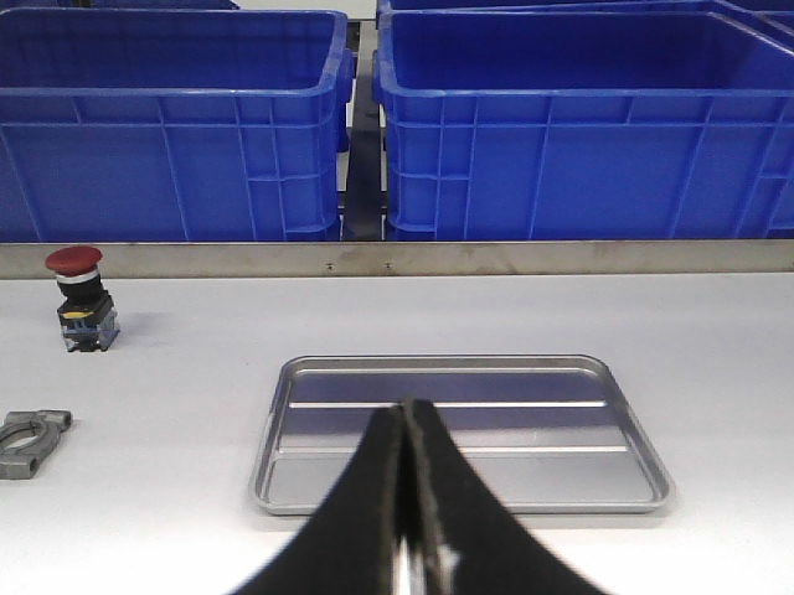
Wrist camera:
1. wrist camera: gripper needs up or down to point at the grey clamp block near (20, 461)?
Down.
2. Tell me which way, left or right, the TCP should go for the grey clamp block near (20, 461).
Left.
3. Suppose you drive the end effector forward by 0.47 m. Would you still come up short of the silver-grey tray near (547, 428)? Return a boolean.
False
4. What distance separates the red-capped push button near (72, 260) from the camera?
0.453 m.
5. how far do the fingers have to go forward to get to the grey clamp block near (20, 461)
0.197 m.
6. The gripper needs to line up with the silver-grey tray near (547, 428); what side-to-side move does that take?
0.095 m right.
